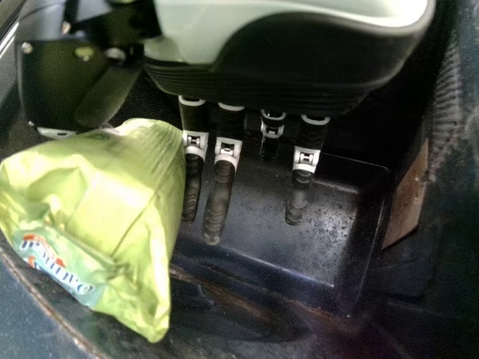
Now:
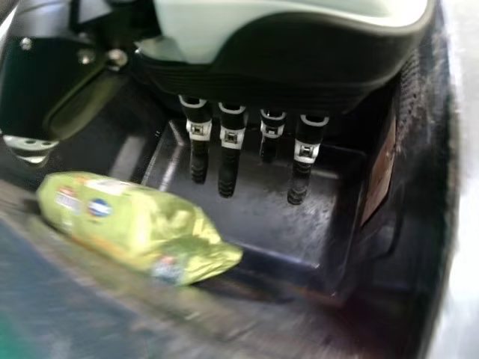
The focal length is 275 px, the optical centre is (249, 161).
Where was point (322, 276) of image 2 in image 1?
[336, 296]
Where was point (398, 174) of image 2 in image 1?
[431, 209]
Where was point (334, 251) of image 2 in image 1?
[350, 271]
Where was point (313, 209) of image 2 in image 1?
[331, 225]
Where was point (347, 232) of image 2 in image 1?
[365, 251]
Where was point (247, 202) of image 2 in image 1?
[262, 215]
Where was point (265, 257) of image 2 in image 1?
[278, 274]
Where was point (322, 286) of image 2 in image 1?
[336, 307]
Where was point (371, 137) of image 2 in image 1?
[395, 153]
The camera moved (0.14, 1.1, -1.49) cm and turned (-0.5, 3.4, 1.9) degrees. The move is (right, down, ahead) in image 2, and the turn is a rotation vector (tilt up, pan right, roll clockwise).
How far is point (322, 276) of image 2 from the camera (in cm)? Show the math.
Same point in image 1: (336, 296)
Lens distortion: too large to triangulate
Depth by eye ≈ 28.7 cm
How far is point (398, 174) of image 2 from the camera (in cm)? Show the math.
Same point in image 1: (431, 209)
Lens distortion: too large to triangulate
Depth by eye ≈ 12.2 cm
